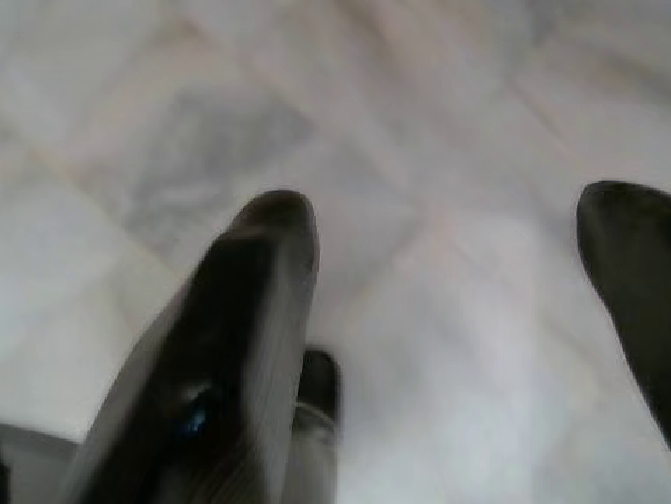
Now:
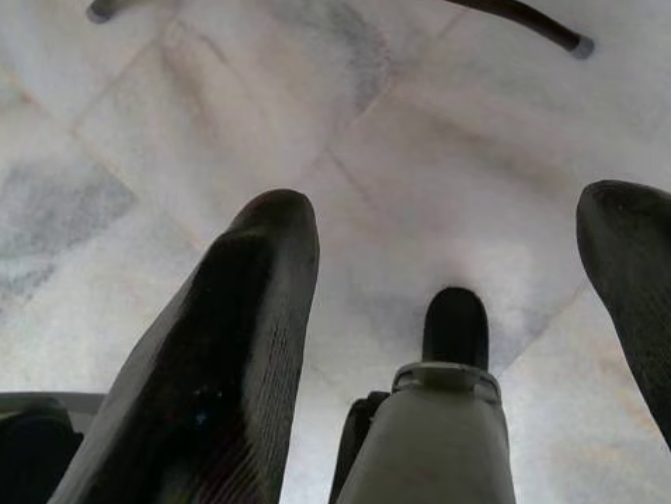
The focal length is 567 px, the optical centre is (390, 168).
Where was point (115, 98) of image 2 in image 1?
[287, 31]
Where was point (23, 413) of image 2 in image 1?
moved
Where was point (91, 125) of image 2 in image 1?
[263, 56]
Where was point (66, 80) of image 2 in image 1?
[234, 14]
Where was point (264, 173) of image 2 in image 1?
[446, 103]
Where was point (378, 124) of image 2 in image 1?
[556, 58]
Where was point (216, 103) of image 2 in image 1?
[393, 37]
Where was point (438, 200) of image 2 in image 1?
[618, 128]
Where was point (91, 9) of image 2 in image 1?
out of view
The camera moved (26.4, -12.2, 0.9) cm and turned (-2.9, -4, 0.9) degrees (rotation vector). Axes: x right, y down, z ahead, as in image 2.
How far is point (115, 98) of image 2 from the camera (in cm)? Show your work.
In image 1: (287, 31)
Lens distortion: small
Corrected for the turn = (287, 31) rotated by (2.9, 4, -0.9) degrees = (324, 3)
Disparity in x = 324 - 115 = 209 px
Pixels from centre = 324 - 390 = -66 px
Depth = (focal length * move right - pixels from centre * move ahead) / disparity = (567 * 26.4 - (-66) * 0.9) / 209 = (14968.8 - (-59.4)) / 209 = 15028.2 / 209 = 71.9 cm
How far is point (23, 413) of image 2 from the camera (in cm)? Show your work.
In image 1: it moved, so can't triangulate
Estimated depth ~ 32.5 cm
